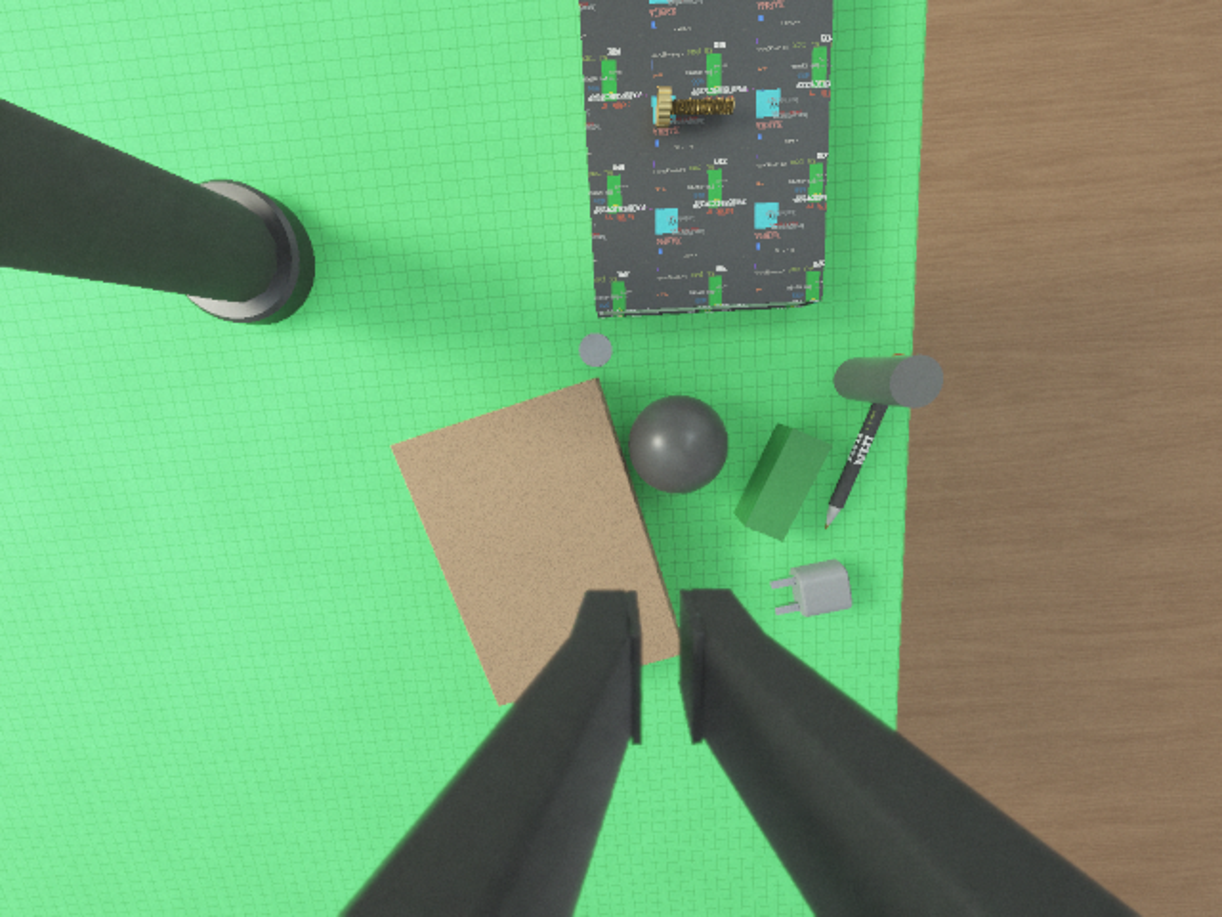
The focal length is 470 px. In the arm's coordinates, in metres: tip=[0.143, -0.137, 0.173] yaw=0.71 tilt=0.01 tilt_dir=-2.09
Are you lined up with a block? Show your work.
Block: pixel (781, 482)
Spot straight below the gripper: (627, 446)
Gap right in the picture ≈ 0.105 m
Gap up in the picture ≈ -0.020 m
Picture right, in the arm's axes = (cos(yaw), sin(yaw)) = (cos(0.71), sin(0.71)) = (0.758, 0.652)
Picture up, in the arm's axes = (-sin(yaw), cos(yaw)) = (-0.652, 0.758)
Move = gap right · picture right + gap up · picture up = 0.105 · (0.758, 0.652) + (-0.020) · (-0.652, 0.758) = (0.093, 0.053) m
New position = tip + move = (0.143, -0.137) + (0.093, 0.053) = (0.236, -0.084) m
Distance to move = √(0.093² + 0.053²) = 0.107 m
Lined up (within 0.02 m)? 0.107 ≥ 0.02, so no
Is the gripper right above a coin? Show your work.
Coin: pixel (594, 350)
Spot straight below the gripper: (627, 446)
Gap right in the picture ≈ -0.023 m
Gap up in the picture ≈ 0.070 m
Picture right, in the arm's axes = (cos(yaw), sin(yaw)) = (cos(0.71), sin(0.71)) = (0.758, 0.652)
Picture up, in the arm's axes = (-sin(yaw), cos(yaw)) = (-0.652, 0.758)
Move = gap right · picture right + gap up · picture up = -0.023 · (0.758, 0.652) + 0.070 · (-0.652, 0.758) = (-0.063, 0.038) m
New position = tip + move = (0.143, -0.137) + (-0.063, 0.038) = (0.080, -0.099) m
Distance to move = √((-0.063)² + 0.038²) = 0.074 m
Lined up (within 0.02 m)? 0.074 ≥ 0.02, so no
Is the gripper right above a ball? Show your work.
Ball: pixel (678, 444)
Spot straight below the gripper: (627, 446)
Gap right in the picture ≈ 0.029 m
Gap up in the picture ≈ 0.012 m
Picture right, in the arm's axes = (cos(yaw), sin(yaw)) = (cos(0.71), sin(0.71)) = (0.758, 0.652)
Picture up, in the arm's axes = (-sin(yaw), cos(yaw)) = (-0.652, 0.758)
Move = gap right · picture right + gap up · picture up = 0.029 · (0.758, 0.652) + 0.012 · (-0.652, 0.758) = (0.014, 0.028) m
New position = tip + move = (0.143, -0.137) + (0.014, 0.028) = (0.157, -0.109) m
Distance to move = √(0.014² + 0.028²) = 0.031 m
Lined up (within 0.02 m)? 0.031 ≥ 0.02, so no
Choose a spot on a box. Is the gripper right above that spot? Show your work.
Box: pixel (535, 528)
Spot straight below the gripper: (627, 446)
Gap right in the picture ≈ -0.062 m
Gap up in the picture ≈ -0.046 m
Picture right, in the arm's axes = (cos(yaw), sin(yaw)) = (cos(0.71), sin(0.71)) = (0.758, 0.652)
Picture up, in the arm's axes = (-sin(yaw), cos(yaw)) = (-0.652, 0.758)
Move = gap right · picture right + gap up · picture up = -0.062 · (0.758, 0.652) + (-0.046) · (-0.652, 0.758) = (-0.017, -0.075) m
New position = tip + move = (0.143, -0.137) + (-0.017, -0.075) = (0.126, -0.212) m
Distance to move = √((-0.017)² + (-0.075)²) = 0.077 m
Lined up (within 0.02 m)? 0.077 ≥ 0.02, so no
